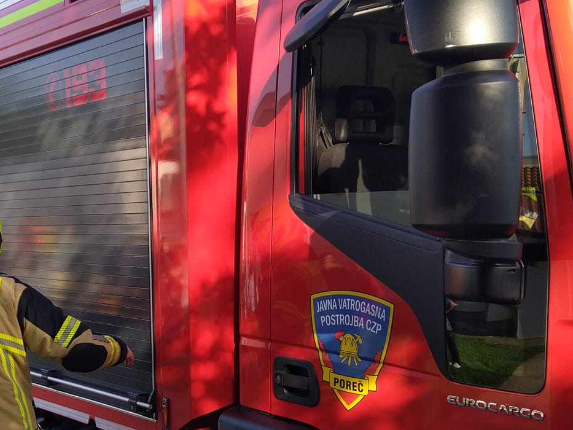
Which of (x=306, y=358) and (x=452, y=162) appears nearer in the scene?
(x=452, y=162)

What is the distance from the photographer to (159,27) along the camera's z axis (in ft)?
10.9

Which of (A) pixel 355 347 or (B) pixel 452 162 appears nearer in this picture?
(B) pixel 452 162

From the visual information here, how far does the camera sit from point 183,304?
321 centimetres

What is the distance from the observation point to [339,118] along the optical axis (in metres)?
2.88

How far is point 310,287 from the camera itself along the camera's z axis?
9.41 feet

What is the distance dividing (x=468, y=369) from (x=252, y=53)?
4.73 feet

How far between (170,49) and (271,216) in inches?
29.7

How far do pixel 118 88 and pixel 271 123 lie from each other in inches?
33.7

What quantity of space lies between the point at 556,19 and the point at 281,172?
102cm

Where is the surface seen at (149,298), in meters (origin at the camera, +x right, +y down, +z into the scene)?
(-0.55, 0.33, 3.45)

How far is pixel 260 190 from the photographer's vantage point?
310 cm

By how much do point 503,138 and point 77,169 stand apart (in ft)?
7.60

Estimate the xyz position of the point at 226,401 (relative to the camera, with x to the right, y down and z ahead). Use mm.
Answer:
(-221, 693, 3203)

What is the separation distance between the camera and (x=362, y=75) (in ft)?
9.22

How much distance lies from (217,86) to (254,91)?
19cm

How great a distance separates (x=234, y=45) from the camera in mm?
3337

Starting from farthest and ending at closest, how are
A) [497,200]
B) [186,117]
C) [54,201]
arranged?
[54,201] > [186,117] > [497,200]

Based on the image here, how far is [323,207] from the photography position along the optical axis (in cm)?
286

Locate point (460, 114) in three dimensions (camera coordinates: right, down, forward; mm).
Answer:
(385, -221, 2080)

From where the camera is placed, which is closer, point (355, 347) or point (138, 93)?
point (355, 347)

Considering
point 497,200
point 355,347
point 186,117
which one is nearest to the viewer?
point 497,200

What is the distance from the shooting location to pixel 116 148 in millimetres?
3636
